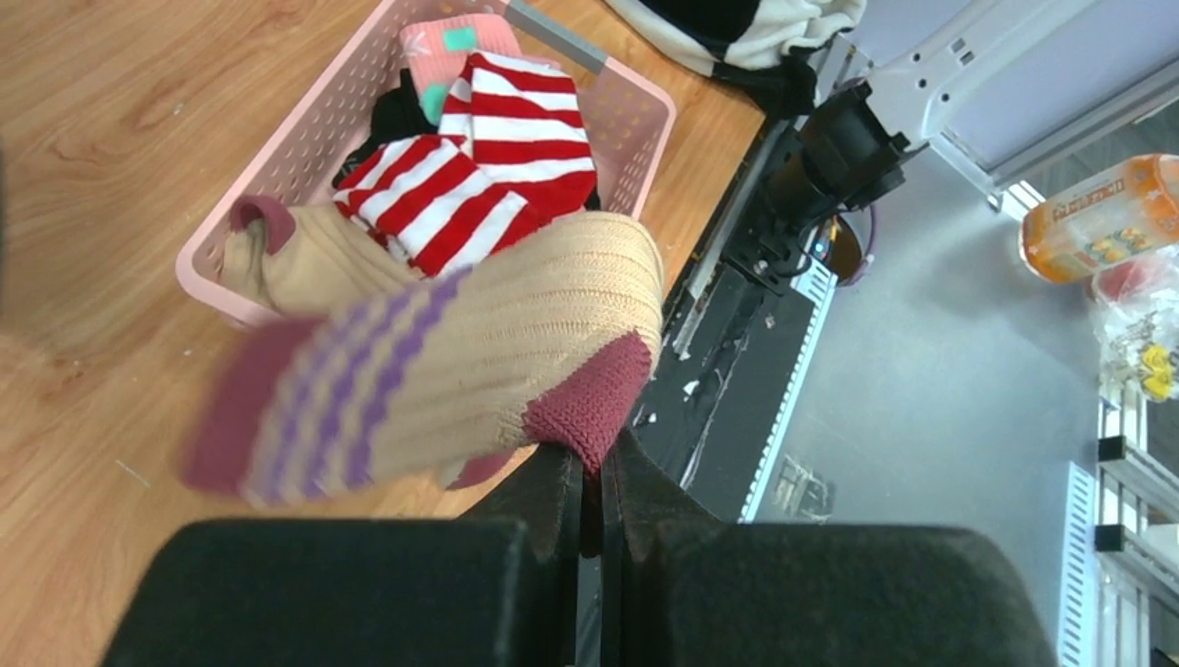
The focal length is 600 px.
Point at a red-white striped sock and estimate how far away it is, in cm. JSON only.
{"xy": [513, 124], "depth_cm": 38.6}
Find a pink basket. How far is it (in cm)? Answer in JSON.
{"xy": [627, 110], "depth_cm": 45.9}
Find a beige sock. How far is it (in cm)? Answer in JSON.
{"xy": [309, 264], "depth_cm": 35.6}
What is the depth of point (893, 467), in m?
0.537
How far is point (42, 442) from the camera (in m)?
0.308
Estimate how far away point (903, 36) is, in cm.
71.8
